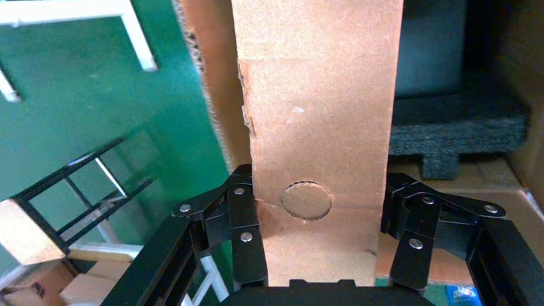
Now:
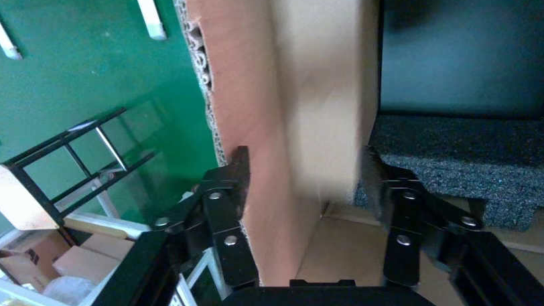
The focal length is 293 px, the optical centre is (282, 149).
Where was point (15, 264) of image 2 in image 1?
[21, 299]
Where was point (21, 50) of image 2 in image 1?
[21, 94]
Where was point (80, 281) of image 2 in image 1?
[87, 305]
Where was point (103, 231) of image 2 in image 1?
[107, 257]
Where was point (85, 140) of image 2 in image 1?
[85, 171]
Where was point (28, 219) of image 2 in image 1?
[33, 253]
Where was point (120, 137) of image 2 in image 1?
[119, 167]
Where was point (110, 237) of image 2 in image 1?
[114, 261]
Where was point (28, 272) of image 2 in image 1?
out of view
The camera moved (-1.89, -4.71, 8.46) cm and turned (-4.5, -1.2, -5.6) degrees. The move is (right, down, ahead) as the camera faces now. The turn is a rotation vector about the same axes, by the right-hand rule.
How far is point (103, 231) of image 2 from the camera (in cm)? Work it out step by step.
Same point in image 1: (107, 257)
Lens distortion: small
Corrected for the turn = (107, 257) rotated by (4.5, 1.2, 5.6) degrees = (111, 214)
Parallax in y = 214 - 231 = -17 px
Pixels from centre = 214 - 149 = 65 px
Depth = (focal length · move down - pixels from centre · move ahead) / parallax = (293 · (-4.71) - 65 · 8.46) / (-17) = (-1380.03 - 549.9) / (-17) = -1929.93 / (-17) = 113.5 cm
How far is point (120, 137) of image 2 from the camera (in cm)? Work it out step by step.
Same point in image 1: (119, 167)
Lens distortion: small
Corrected for the turn = (119, 167) rotated by (4.5, 1.2, 5.6) degrees = (127, 128)
Parallax in y = 128 - 137 = -9 px, too small to triangulate
Depth ≈ 138.9 cm
